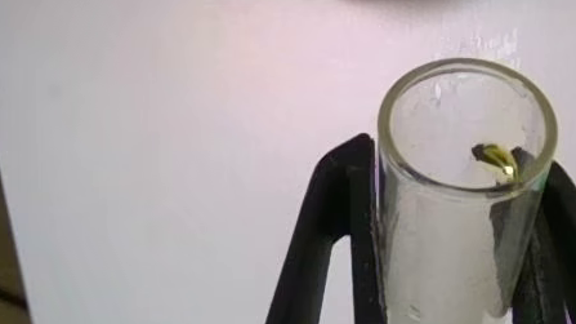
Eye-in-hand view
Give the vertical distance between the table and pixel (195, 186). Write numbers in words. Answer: zero millimetres
